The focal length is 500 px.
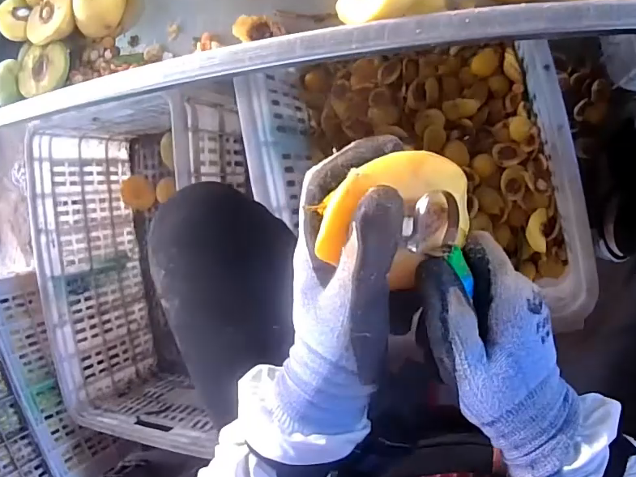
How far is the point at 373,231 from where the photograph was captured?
0.726 ft

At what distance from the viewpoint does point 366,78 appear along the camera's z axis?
0.619 metres

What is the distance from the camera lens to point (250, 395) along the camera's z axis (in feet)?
0.926

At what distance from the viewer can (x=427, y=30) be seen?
11.95 inches

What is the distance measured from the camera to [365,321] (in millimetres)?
238

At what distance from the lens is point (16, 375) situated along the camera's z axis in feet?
2.797

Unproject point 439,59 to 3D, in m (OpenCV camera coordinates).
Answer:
(0.152, -0.225, 0.586)

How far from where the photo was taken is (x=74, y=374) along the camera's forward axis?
787 mm

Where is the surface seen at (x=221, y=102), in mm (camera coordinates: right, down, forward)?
(-146, -197, 708)

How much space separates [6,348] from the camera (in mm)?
854

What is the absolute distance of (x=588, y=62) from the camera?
639 millimetres

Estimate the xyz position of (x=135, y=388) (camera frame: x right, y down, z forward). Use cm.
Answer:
(-36.1, 29.9, 90.4)
